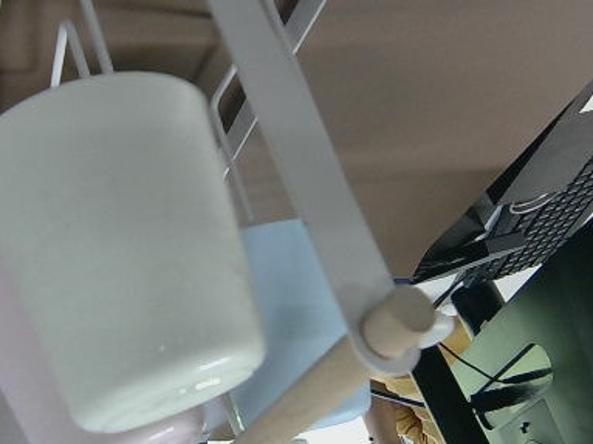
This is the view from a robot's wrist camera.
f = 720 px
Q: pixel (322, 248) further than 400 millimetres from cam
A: No.
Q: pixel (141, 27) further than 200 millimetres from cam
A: Yes.
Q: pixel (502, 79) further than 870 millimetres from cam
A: No.
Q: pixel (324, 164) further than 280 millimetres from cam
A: No.
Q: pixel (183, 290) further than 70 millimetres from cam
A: Yes.
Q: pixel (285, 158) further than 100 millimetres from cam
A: Yes.
